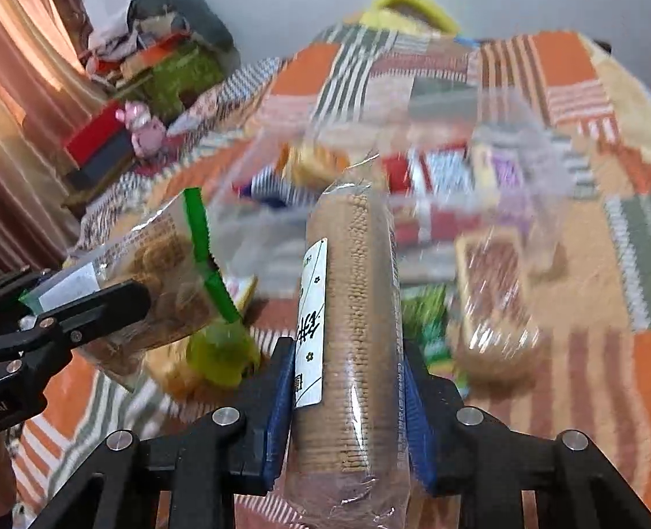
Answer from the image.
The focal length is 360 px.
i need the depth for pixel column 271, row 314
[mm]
266 mm
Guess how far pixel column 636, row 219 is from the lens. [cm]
19.7 cm
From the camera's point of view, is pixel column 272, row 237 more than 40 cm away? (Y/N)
N
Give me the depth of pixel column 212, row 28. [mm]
1406 mm
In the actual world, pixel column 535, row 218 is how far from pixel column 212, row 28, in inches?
70.7 in
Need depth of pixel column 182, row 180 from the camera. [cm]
43.8 cm
